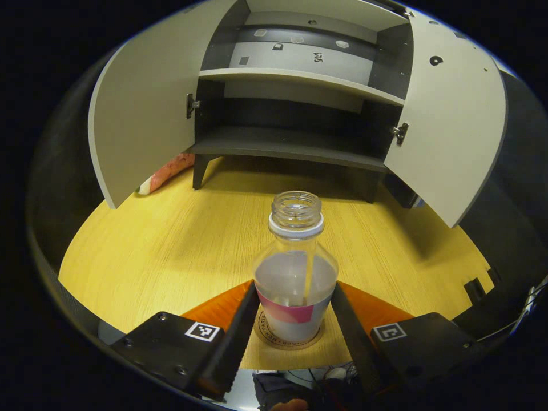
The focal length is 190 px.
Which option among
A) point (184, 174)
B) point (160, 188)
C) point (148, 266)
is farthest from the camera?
point (184, 174)

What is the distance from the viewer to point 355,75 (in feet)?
1.375

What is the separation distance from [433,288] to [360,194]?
31.0 cm

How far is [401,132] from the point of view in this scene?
0.268 metres

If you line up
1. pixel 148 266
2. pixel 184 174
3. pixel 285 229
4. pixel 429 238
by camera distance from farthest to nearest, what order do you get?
pixel 184 174 → pixel 429 238 → pixel 148 266 → pixel 285 229

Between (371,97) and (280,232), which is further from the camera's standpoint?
(371,97)

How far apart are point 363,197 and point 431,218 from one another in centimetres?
21.8

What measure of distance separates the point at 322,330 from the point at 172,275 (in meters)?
0.220

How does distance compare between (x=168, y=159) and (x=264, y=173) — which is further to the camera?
(x=264, y=173)

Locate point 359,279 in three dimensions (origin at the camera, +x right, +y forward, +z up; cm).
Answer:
(12.5, 22.9, -12.7)

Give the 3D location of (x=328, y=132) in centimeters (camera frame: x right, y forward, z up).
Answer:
(17.2, 53.8, 27.4)

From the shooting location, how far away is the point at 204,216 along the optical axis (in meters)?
0.333

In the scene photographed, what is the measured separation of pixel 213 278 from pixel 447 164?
0.388 metres

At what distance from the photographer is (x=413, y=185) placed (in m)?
0.244

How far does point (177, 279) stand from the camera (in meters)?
0.217

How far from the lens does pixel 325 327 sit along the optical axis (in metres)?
0.166

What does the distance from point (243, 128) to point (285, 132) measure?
0.411 ft

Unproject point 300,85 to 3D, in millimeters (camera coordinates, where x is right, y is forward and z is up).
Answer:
(65, 438, 412)

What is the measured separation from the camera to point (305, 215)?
88 mm

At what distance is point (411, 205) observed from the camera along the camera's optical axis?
371mm

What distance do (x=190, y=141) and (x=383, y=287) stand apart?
0.452 m

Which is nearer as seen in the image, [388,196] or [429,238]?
[429,238]

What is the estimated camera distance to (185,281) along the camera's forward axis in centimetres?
21.7
